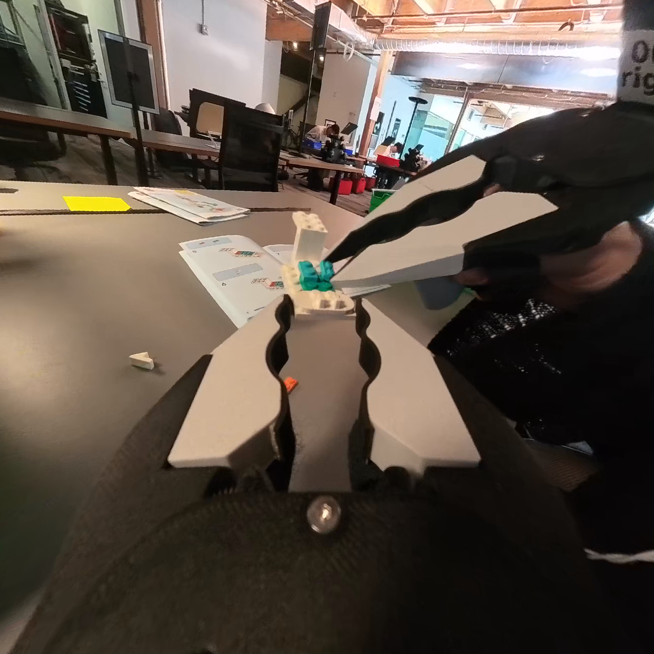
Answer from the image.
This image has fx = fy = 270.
From the camera's viewpoint, the farther of the point at (551, 330) and the white lego assembly at (320, 304) is the point at (551, 330).
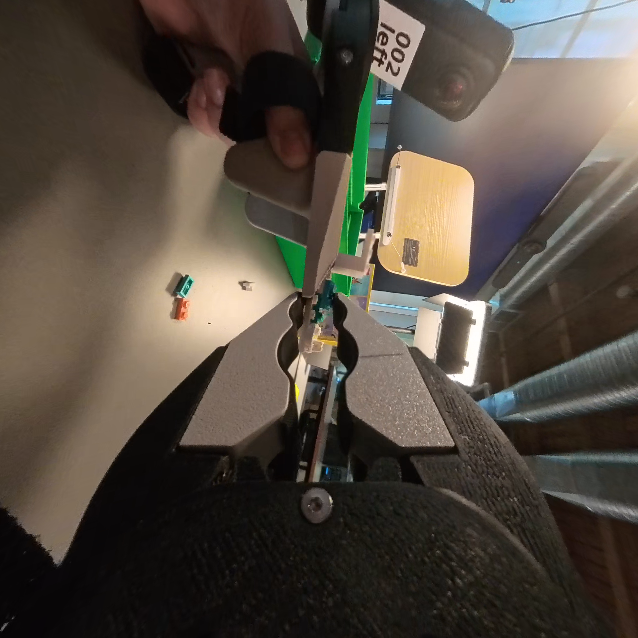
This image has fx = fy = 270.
From the camera's viewpoint, the farther of the orange brick at (181, 308) and the assembly at (319, 310) is the orange brick.
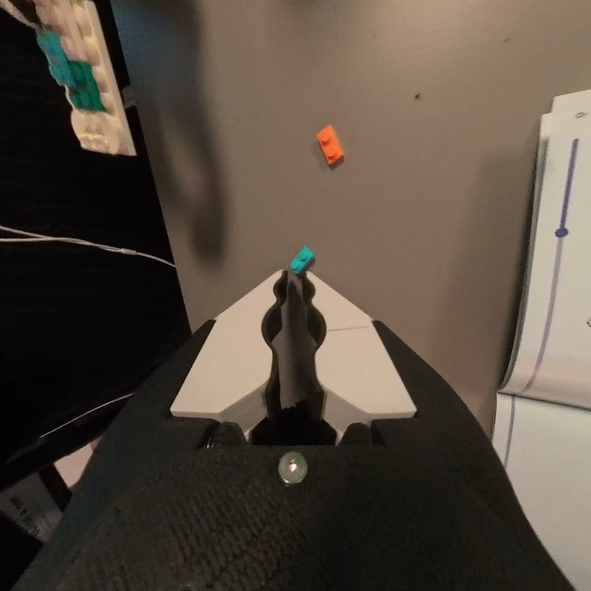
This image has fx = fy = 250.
From the camera's viewpoint, the farther of the small teal plate at (302, 259) and the orange plate at (331, 148) is the small teal plate.
